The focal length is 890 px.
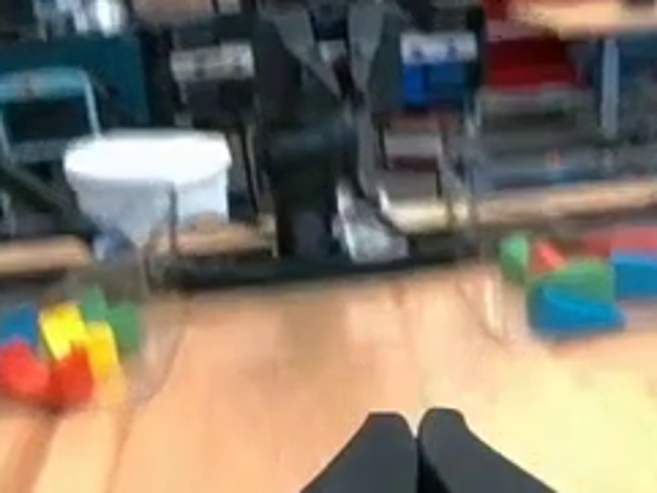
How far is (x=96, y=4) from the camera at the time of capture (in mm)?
2715

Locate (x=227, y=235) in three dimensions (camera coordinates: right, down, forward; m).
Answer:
(-0.094, -0.009, 0.832)

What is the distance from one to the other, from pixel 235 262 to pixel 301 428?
0.262 metres

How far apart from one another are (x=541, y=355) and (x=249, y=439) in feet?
0.678

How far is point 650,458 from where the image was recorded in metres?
0.470

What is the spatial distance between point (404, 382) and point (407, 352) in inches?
1.64

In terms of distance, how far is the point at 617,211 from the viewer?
0.802 m

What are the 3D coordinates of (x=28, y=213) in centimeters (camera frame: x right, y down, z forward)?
(-24.2, -2.6, 71.6)

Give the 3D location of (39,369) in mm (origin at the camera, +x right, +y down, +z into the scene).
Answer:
(-194, 83, 590)

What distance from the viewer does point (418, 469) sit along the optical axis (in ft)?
0.283

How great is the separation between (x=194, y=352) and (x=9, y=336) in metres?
0.129

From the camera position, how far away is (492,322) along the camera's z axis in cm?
65.0

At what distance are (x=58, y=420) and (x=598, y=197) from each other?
523mm

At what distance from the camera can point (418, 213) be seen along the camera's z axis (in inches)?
33.89

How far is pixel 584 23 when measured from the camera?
3181mm

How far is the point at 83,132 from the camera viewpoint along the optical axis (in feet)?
8.914

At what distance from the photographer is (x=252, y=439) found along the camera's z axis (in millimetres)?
528
